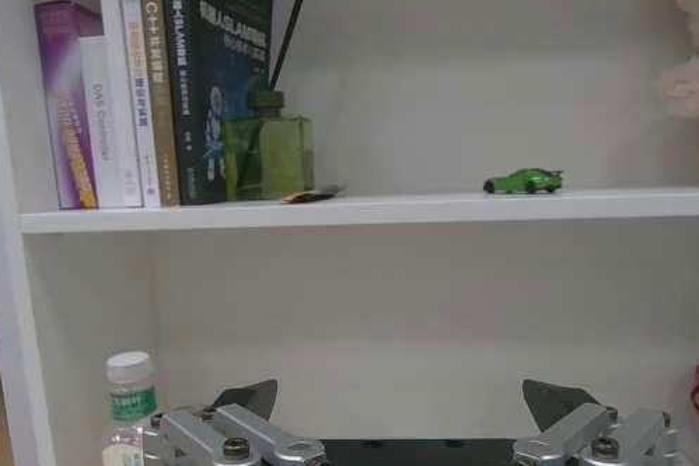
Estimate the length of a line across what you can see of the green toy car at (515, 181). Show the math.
Actual size ~ 7.6 cm
Opposite edges: (486, 181), (562, 181)
Apparent size = 562 - 486 = 76 px
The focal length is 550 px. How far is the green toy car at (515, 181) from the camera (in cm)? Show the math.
Depth = focal length * actual size / apparent size = 550 * 7.6 / 76 = 55.0 cm
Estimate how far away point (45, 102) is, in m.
0.556
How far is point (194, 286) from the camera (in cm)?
76.8
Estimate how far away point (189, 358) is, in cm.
78.7
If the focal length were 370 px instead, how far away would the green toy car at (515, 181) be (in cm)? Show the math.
Depth = focal length * actual size / apparent size = 370 * 7.6 / 76 = 37.0 cm
